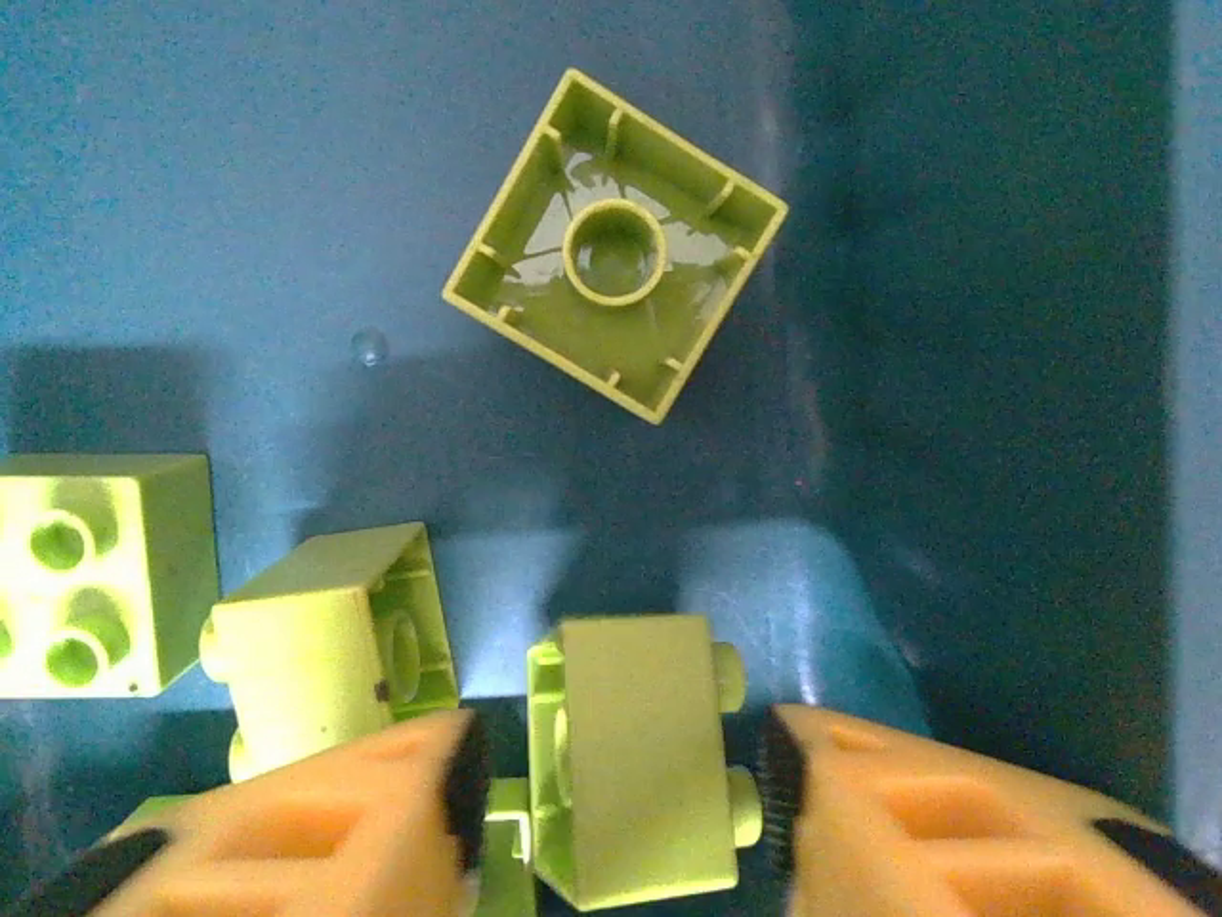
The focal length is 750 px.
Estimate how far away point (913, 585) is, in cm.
9.8
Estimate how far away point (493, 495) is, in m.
0.119
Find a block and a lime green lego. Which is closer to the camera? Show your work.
Block: at (329, 650), depth: about 8.9 cm
Lime green lego: at (613, 253), depth: about 11.2 cm
Comparison: 8.9 < 11.2
Answer: block
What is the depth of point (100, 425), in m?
0.115
